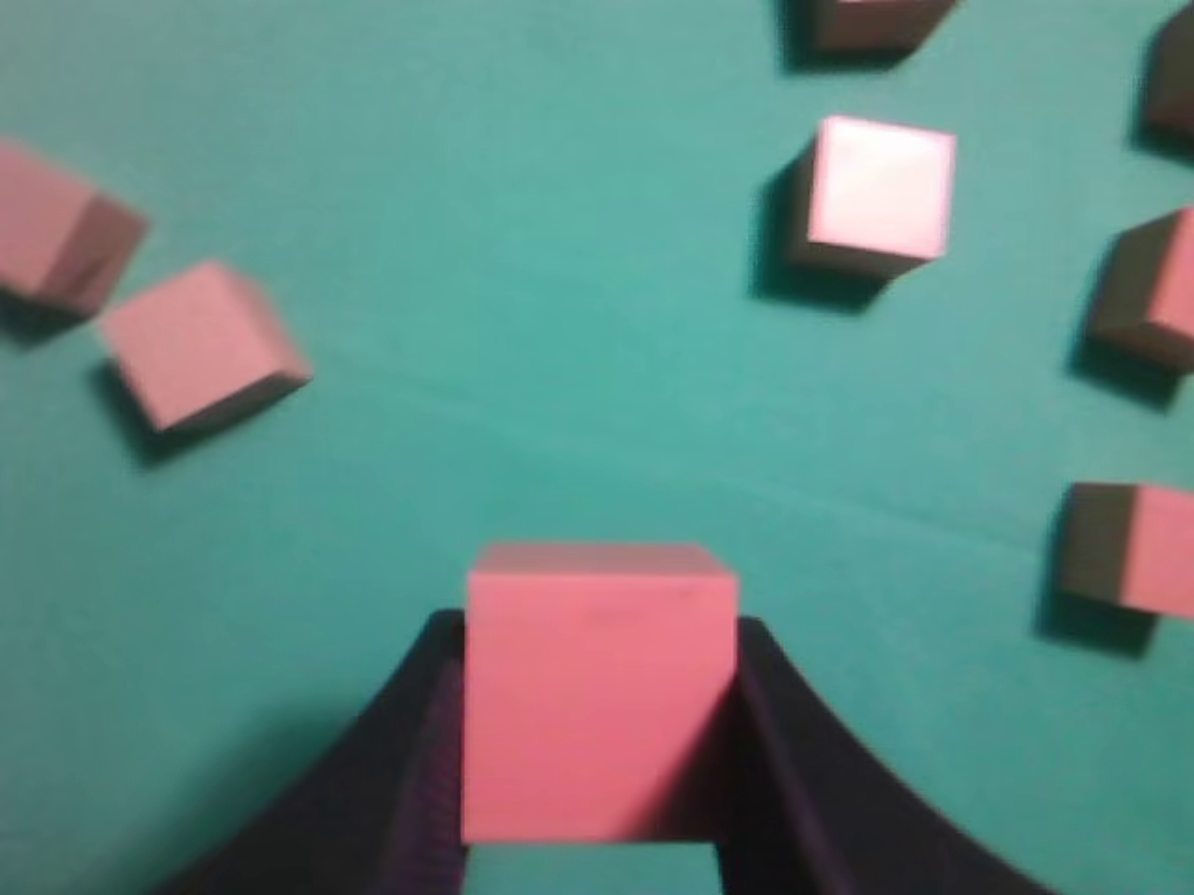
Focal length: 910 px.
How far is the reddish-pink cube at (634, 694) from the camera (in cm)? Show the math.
True span ~ 2.9 cm
Edge pixels: (463, 694), (728, 694)
Span in the image = 728 - 463 = 265 px
Depth = focal length * true span / span in the image = 910 * 2.9 / 265 = 10.0 cm
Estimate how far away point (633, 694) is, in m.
0.10
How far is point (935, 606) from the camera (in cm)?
24.3
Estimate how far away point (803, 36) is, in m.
0.25
